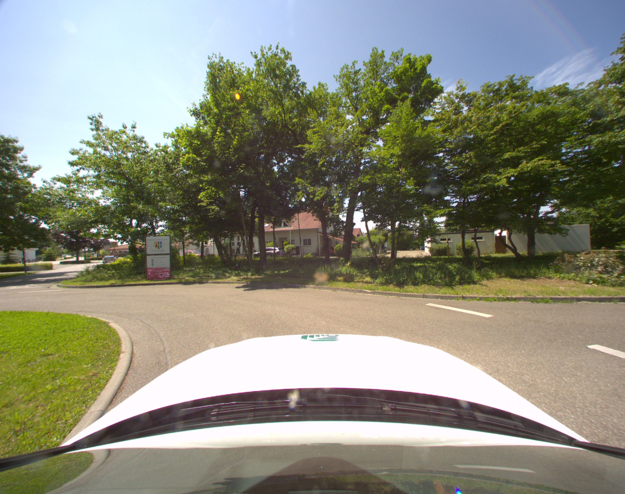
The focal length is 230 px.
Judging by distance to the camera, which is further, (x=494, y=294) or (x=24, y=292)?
(x=24, y=292)

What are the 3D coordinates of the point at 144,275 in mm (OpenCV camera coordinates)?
(-11039, 1879, 14992)

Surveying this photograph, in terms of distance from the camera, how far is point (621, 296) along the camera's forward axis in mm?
5830

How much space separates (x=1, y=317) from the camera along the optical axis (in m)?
5.52

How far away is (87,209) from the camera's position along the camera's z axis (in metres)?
16.4

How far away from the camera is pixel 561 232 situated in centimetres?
1877

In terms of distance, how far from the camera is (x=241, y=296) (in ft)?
26.3

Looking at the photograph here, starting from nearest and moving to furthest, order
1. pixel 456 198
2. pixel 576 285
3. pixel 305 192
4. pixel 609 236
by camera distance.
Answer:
pixel 576 285, pixel 305 192, pixel 456 198, pixel 609 236

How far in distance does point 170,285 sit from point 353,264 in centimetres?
1030

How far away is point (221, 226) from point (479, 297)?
55.1 feet

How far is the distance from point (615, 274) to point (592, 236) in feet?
80.2

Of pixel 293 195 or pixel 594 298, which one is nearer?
pixel 594 298

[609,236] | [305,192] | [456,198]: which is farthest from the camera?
[609,236]

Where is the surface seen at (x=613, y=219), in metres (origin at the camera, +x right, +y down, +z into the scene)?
(27.83, -2.40, 21.94)

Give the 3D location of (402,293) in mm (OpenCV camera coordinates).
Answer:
(2689, 1497, 7355)

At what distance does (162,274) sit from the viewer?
45.2 ft

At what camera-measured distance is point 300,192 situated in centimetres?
1106

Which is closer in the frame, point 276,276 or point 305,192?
point 305,192

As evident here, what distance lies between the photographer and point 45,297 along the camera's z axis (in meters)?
9.16

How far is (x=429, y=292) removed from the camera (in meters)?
7.18

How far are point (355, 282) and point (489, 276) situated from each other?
475cm

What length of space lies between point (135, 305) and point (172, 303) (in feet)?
3.56

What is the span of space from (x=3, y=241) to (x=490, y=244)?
42708mm
